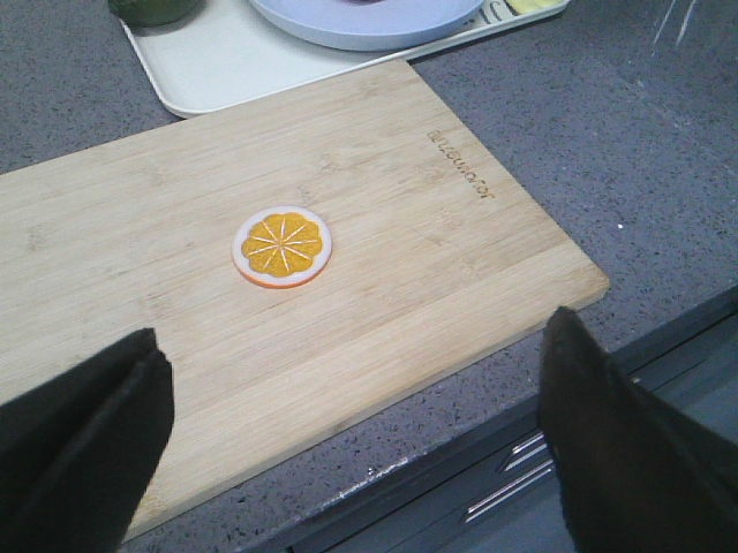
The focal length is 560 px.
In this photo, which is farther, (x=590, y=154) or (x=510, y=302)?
(x=590, y=154)

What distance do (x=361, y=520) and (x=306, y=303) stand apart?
0.12 m

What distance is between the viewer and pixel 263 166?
371 millimetres

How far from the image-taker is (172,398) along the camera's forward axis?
10.4cm

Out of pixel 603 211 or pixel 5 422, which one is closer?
pixel 5 422

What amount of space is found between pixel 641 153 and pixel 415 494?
272 millimetres

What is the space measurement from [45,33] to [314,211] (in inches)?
12.16

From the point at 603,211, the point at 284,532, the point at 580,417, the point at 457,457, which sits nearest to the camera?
the point at 580,417

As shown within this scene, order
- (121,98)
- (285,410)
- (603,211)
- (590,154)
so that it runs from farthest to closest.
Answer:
(121,98), (590,154), (603,211), (285,410)

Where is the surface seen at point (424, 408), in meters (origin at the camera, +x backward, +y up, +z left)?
(-0.287, -0.080, -0.028)

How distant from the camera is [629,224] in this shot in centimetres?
35.8

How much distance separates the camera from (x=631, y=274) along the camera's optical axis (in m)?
0.34

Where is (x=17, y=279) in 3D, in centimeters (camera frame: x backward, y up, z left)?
(-31.2, -1.5, 19.2)

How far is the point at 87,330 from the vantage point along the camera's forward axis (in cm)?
29.5

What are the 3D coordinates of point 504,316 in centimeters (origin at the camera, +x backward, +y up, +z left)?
(-30.9, -3.6, -7.4)

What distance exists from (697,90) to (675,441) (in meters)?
0.45

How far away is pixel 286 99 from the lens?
41.2 centimetres

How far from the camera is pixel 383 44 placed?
44.4 cm

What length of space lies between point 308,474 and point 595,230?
8.85 inches

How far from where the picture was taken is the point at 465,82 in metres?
0.44

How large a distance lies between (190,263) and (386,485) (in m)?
0.16

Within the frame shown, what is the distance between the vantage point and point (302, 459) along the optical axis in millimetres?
271

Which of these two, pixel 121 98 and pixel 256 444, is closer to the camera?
pixel 256 444
